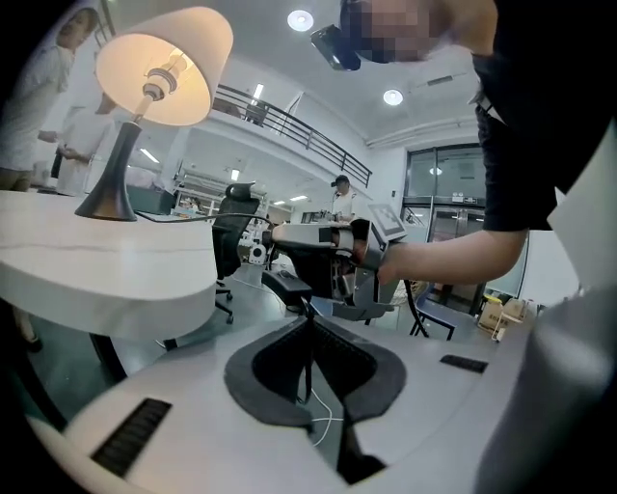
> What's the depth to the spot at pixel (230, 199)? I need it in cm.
127.0 cm
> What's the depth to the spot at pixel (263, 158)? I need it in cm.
311.9 cm
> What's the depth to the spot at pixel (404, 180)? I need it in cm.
387.9 cm
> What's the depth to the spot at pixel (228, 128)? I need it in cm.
220.5 cm
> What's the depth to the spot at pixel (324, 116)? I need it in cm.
349.8 cm
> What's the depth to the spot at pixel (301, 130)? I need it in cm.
314.7 cm
